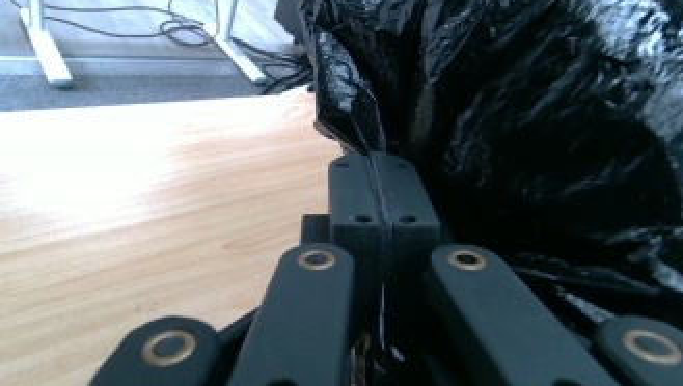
Please determine how far apart pixel x=322, y=28 and pixel x=173, y=345 are. [cm] Round it. Say it as you would aloud. Ten centimetres.
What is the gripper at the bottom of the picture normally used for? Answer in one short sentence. It is used to grasp and hold objects.
If you measured straight from the bag seen at x=576, y=113 to pixel x=119, y=102 with a ruler, what would you get? [cm] Round it. Say it as you would aloud. One hundred sixty-one centimetres.
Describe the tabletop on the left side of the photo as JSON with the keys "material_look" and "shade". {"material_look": "wood grain", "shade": "light"}
How distant is pixel x=279, y=331 from pixel x=96, y=301? [cm] Round it. Say it as you would aloud. Twenty-eight centimetres.
What is the depth value of the bag seen at x=576, y=113? [cm] Round it. Say it as you would aloud. Nine centimetres.
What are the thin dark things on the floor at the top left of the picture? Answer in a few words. Loose cables
